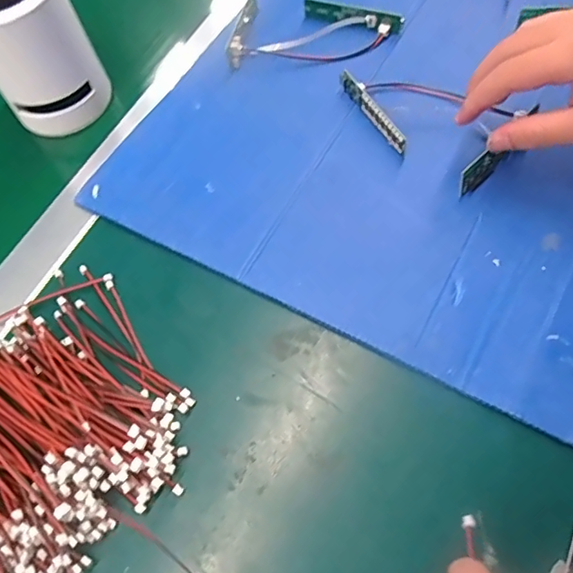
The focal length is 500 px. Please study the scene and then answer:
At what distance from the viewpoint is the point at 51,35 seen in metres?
0.369

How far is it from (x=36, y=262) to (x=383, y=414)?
0.257m

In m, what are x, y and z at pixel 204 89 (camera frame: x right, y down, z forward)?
(-0.064, -0.154, 0.407)

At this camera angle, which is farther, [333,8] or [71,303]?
[333,8]

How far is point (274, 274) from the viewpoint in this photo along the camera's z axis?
0.329 meters

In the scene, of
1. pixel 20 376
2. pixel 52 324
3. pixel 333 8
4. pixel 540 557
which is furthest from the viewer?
pixel 333 8

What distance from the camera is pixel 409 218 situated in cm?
34.0

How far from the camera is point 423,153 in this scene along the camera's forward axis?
36.3 centimetres

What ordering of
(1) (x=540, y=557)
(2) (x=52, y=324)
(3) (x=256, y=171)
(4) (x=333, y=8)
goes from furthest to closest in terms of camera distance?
1. (4) (x=333, y=8)
2. (3) (x=256, y=171)
3. (2) (x=52, y=324)
4. (1) (x=540, y=557)

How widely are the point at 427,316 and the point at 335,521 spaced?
0.427ft

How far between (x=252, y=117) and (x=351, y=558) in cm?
30.7

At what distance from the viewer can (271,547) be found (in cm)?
25.6

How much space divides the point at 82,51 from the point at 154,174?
11.2 cm

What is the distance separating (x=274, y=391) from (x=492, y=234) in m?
0.173

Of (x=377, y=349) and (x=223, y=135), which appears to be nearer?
(x=377, y=349)

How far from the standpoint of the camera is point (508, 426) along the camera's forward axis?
0.903ft

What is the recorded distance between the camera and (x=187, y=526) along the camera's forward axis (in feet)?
0.861

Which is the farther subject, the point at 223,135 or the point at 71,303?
the point at 223,135

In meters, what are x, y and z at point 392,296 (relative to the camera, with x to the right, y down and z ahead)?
(0.066, 0.006, 0.313)

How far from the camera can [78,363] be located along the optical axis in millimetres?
300

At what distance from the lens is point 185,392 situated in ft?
0.969

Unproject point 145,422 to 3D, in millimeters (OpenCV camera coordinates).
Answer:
(-79, 77, 281)
